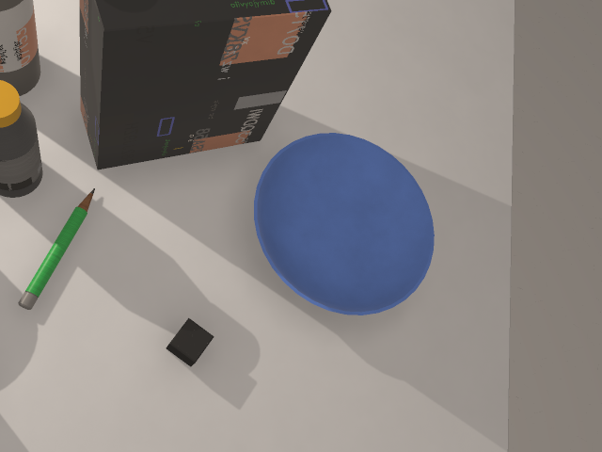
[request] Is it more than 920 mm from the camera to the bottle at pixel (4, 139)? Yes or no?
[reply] no
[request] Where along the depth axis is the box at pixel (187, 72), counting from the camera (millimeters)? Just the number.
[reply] 435
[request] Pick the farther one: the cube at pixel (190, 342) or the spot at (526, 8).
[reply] spot at (526, 8)
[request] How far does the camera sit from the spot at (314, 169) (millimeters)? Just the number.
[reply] 591
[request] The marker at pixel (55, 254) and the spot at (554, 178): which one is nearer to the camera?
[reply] marker at pixel (55, 254)
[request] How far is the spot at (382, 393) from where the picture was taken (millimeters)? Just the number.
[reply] 547
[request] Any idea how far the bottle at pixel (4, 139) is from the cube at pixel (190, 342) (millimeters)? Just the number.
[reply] 204
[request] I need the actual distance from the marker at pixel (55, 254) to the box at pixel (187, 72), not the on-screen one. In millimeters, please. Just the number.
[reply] 185
